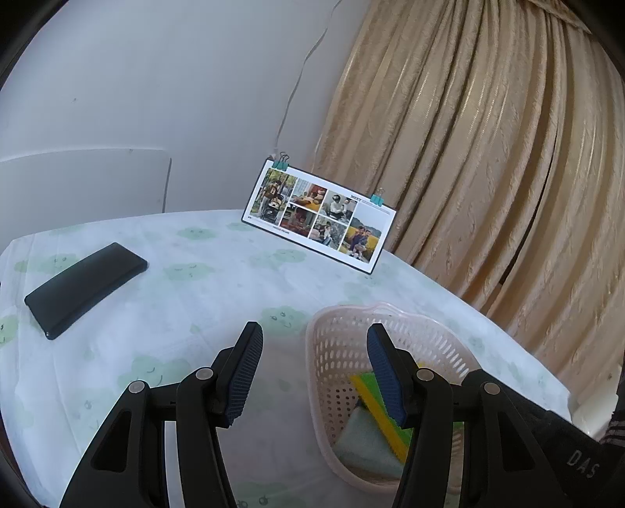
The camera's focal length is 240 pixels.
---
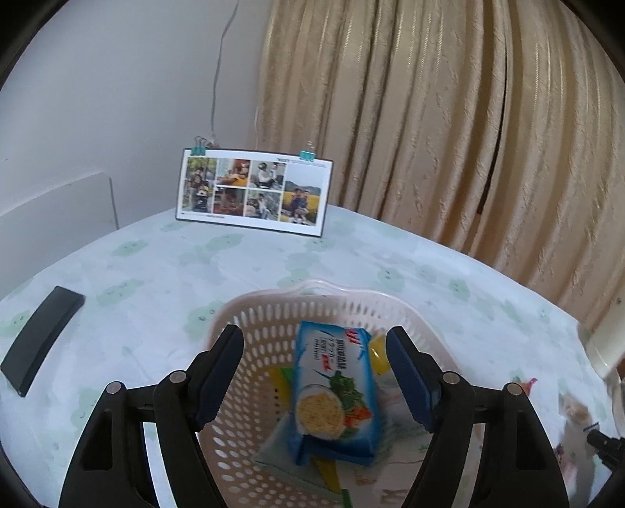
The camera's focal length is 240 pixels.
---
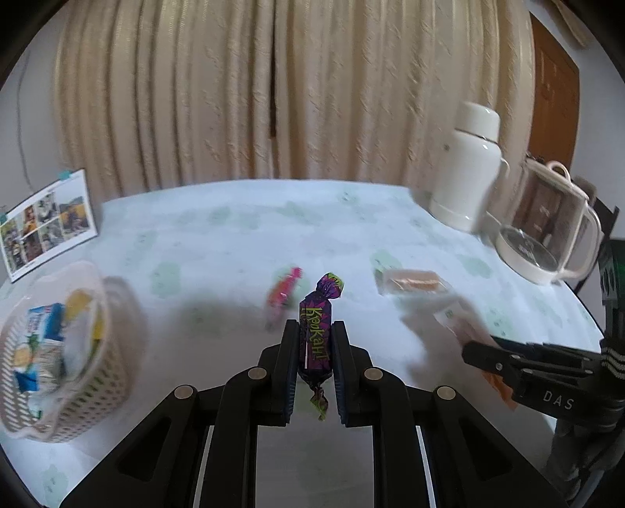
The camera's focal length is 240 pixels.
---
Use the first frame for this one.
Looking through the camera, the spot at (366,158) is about 97.0 cm away.
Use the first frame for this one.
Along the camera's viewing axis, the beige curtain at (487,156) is 68.5 cm out.
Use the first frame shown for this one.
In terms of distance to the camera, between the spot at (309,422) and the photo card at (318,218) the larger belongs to the photo card at (318,218).
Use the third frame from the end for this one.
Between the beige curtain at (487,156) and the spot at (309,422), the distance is 102.3 cm.
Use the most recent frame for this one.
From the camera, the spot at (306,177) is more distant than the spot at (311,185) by 36.7 cm.
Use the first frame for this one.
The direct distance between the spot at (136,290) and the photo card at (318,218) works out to 35.4 cm.
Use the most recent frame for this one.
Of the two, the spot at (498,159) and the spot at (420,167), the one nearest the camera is the spot at (498,159).
